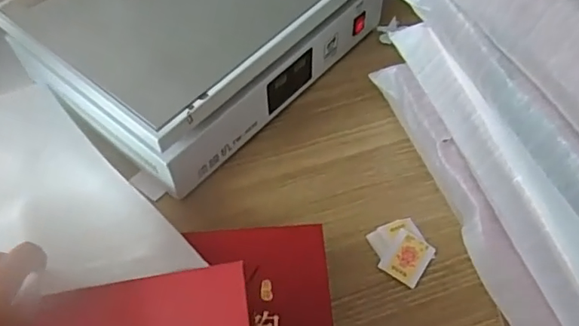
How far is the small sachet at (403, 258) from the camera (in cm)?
63.1
